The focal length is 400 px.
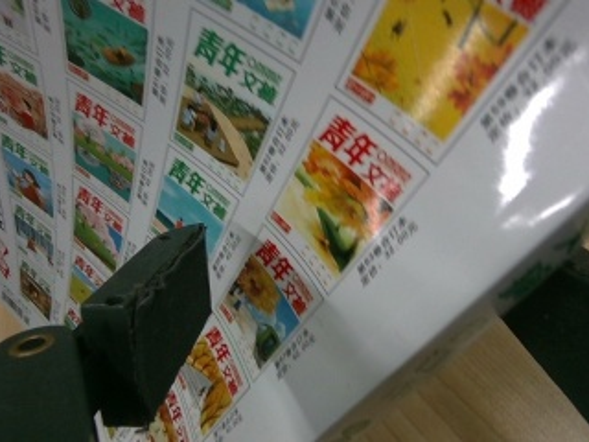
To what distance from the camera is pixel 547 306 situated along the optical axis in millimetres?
75

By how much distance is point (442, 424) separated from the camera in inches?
6.22

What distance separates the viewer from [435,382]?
0.168m

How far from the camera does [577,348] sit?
69mm

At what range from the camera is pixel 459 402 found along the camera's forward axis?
160 millimetres

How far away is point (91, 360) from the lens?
5.8 cm

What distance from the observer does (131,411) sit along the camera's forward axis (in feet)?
0.203

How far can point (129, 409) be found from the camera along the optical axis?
0.062 meters
